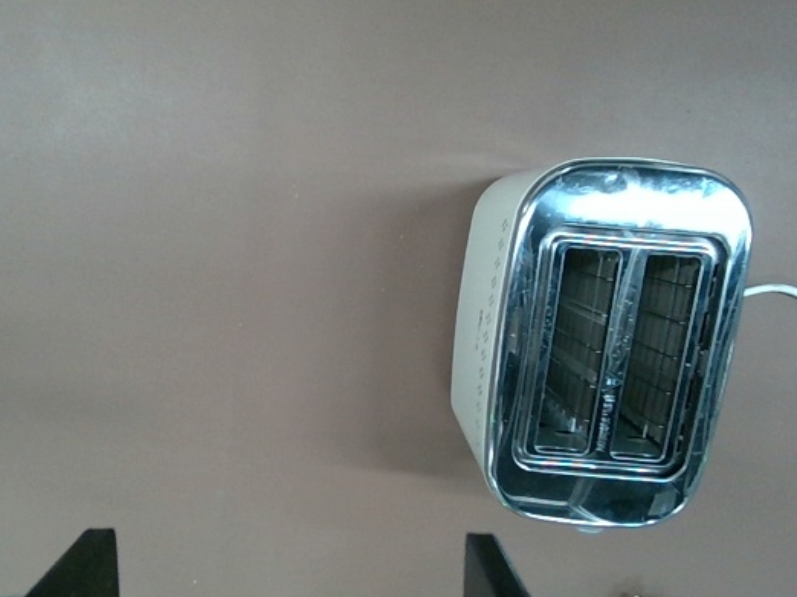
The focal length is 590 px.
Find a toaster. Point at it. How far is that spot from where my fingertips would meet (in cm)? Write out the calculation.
Where the fingertips would meet: pixel (296, 545), depth: about 16.4 cm
Toaster: pixel (608, 263), depth: about 39.0 cm
Ahead = object depth - fingertip depth = 39.0 - 16.4 = 22.6 cm
Right of the fingertips: about 19.2 cm
Down from the fingertips: about -10.4 cm
Distance = sqrt(ahead^2 + right^2 + down^2) = sqrt(22.6^2 + 19.2^2 + (-10.4)^2) = 31.4 cm
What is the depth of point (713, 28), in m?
0.515
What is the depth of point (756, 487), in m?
0.593
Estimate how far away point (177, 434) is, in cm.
59.8
